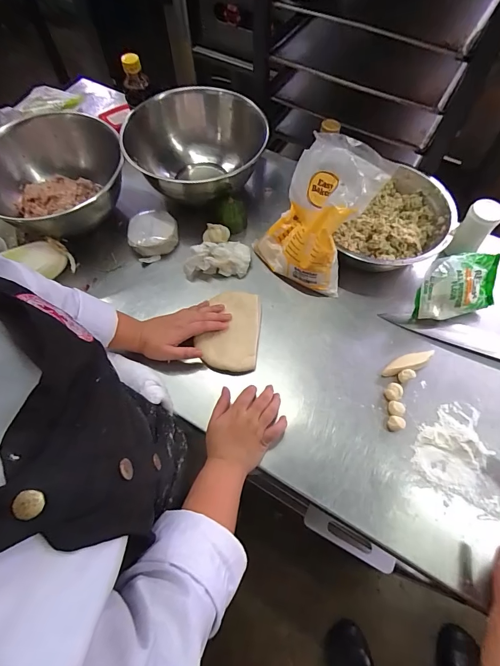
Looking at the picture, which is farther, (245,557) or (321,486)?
(321,486)

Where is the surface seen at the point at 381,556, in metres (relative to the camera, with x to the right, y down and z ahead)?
(0.272, 0.463, 0.755)

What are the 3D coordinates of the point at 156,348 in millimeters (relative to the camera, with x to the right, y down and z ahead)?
(-145, 24, 571)

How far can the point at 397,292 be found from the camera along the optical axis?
26.31 inches

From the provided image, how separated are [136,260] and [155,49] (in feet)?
4.20

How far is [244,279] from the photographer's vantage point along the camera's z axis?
678 mm

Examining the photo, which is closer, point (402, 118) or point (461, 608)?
point (402, 118)

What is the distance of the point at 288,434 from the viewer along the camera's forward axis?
554 millimetres

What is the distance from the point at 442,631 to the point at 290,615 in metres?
0.46

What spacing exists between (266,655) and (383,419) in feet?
2.98

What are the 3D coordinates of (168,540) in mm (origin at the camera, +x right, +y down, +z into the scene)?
(-82, 208, 366)

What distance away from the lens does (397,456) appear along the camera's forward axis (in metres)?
0.53

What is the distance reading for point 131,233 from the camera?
0.69m

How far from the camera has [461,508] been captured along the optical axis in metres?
0.50

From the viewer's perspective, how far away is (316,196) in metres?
0.59

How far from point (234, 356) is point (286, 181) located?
42.3 cm

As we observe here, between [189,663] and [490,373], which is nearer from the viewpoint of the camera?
[189,663]

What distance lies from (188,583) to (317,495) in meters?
0.23

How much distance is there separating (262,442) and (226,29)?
1294 mm

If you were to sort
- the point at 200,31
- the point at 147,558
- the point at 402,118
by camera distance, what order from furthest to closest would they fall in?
1. the point at 200,31
2. the point at 402,118
3. the point at 147,558

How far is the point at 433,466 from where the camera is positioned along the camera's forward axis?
0.52m

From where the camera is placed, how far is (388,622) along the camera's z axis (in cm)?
105.3

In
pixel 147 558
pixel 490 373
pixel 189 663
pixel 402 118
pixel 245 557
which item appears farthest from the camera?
pixel 402 118
